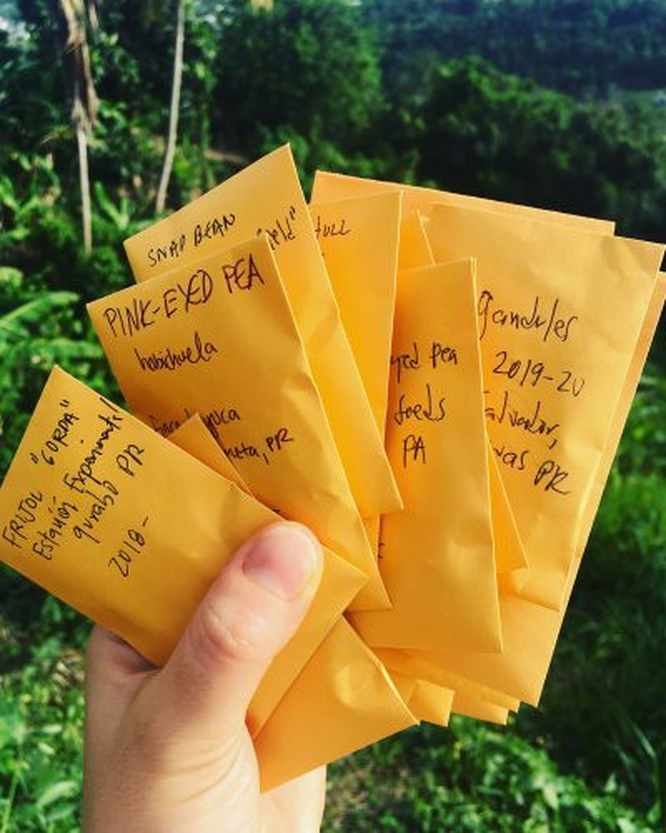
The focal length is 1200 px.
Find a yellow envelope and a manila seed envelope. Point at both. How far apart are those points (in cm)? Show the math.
Yellow envelope: at (548, 362), depth ≈ 32.8 cm
Manila seed envelope: at (438, 473), depth ≈ 32.2 cm
Difference across the image ≈ 4.3 cm
Depth difference = 32.8 - 32.2 = 0.6 cm
Straight-line distance = √(difference across the image² + depth difference²) = √(4.3² + 0.6²) = 4.3 cm
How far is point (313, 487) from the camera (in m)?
0.314
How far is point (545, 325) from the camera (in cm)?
32.7
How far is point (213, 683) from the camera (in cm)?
32.0
